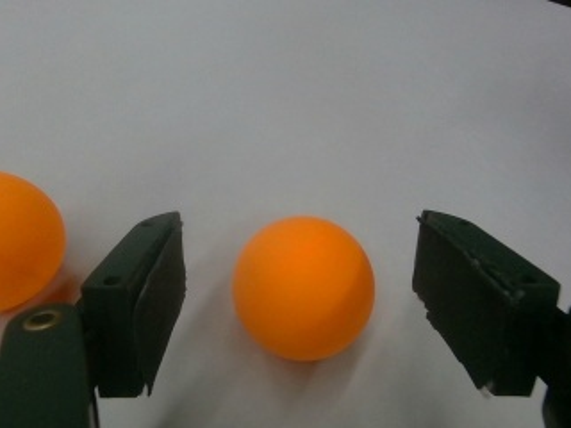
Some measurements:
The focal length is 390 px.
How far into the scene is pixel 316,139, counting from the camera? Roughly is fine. 0.19 m
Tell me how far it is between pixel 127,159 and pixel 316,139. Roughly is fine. 0.09 m
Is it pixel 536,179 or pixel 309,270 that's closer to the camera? pixel 309,270
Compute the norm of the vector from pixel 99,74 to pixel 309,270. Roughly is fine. 0.17 m
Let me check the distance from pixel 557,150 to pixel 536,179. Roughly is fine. 0.03 m
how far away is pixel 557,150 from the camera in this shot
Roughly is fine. 0.21 m
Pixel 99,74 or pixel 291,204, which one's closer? pixel 291,204
